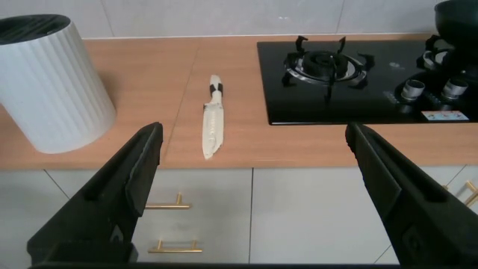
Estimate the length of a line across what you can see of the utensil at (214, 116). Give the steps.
Physical span ~ 4.1 cm
Opposite edges: (203, 116), (222, 117)
Span in pixels = sqrt((222 - 203)**2 + (117 - 116)**2) = 19 px
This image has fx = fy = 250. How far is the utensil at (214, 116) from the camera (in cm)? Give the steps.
Depth = focal length * physical span / span in pixels = 250 * 4.1 / 19 = 53.9 cm
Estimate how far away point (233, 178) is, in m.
0.478
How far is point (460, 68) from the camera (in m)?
0.642
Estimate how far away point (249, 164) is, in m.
0.439
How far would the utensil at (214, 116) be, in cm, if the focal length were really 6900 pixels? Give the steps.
Depth = focal length * physical span / span in pixels = 6900 * 4.1 / 19 = 1488.9 cm
